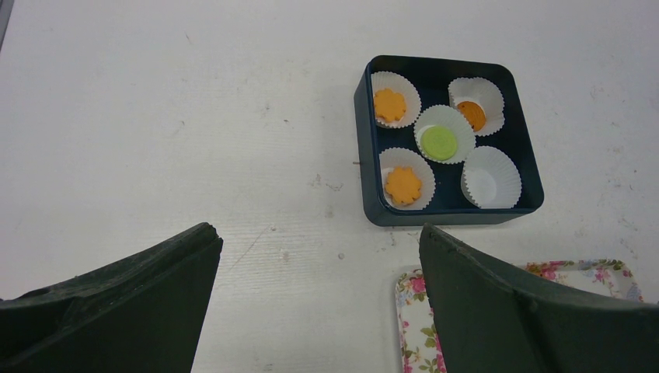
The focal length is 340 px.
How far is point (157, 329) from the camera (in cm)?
9.6
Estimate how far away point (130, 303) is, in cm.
8.3
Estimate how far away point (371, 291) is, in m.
0.351
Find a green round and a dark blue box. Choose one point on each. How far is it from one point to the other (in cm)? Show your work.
Green round: at (437, 137), depth ≈ 41.2 cm
Dark blue box: at (431, 73), depth ≈ 41.2 cm
Offset across the image ≈ 8.0 cm
Depth offset = 41.2 − 41.2 = 0.0 cm
Total distance = √(offset across the image² + depth offset²) = √(8.0² + 0.0²) = 8.0 cm
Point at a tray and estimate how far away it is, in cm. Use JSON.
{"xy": [602, 277], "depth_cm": 39.6}
